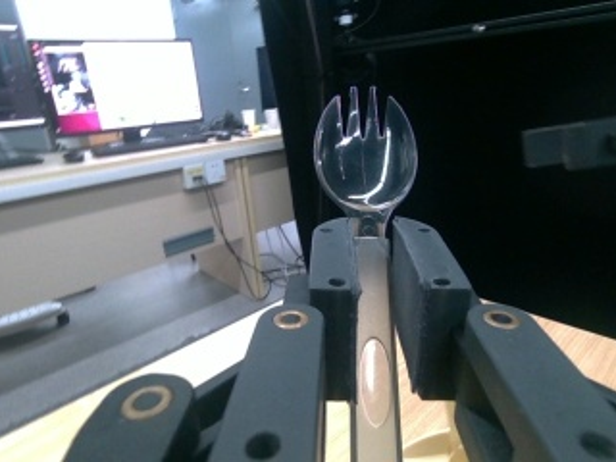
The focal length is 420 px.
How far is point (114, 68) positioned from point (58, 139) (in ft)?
1.169

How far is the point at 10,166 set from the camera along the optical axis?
1.498 m

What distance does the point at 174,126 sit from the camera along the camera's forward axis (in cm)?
190.7

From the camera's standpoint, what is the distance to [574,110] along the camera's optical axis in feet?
3.327

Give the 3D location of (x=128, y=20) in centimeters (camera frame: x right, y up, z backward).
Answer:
(-150.9, 177.4, -357.5)

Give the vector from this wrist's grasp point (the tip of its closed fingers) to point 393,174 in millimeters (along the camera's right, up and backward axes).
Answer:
(9, 24, -6)

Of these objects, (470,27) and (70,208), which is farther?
(70,208)

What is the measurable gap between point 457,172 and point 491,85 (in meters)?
0.281

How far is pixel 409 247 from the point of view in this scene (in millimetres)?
90

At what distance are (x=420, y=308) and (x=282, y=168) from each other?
1.820 metres

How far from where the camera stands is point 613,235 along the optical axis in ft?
3.328

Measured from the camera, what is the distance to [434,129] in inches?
53.61

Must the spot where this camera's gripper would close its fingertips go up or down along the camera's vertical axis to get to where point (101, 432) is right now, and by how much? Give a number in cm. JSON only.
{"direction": "down", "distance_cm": 1.6}

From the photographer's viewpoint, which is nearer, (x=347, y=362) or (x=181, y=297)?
(x=347, y=362)

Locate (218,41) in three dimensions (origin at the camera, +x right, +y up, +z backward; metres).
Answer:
(-0.849, 1.811, -4.025)

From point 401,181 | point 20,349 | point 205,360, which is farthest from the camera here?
point 20,349

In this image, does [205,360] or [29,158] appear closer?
[205,360]

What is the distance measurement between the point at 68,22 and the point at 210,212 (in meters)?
2.673

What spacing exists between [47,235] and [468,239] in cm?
135.2

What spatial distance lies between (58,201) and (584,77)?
5.031 feet

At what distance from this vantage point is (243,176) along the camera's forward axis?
5.746 ft

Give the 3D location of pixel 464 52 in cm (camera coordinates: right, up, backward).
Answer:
(46.4, 52.6, -120.7)

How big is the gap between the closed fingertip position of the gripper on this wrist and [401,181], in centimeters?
2.5

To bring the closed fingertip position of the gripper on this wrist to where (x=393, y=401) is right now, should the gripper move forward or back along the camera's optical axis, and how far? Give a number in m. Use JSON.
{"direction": "back", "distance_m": 0.033}

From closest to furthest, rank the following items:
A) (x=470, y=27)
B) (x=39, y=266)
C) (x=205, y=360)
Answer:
1. (x=205, y=360)
2. (x=470, y=27)
3. (x=39, y=266)

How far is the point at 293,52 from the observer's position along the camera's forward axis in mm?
1494

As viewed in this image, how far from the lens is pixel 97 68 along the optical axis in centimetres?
166.9
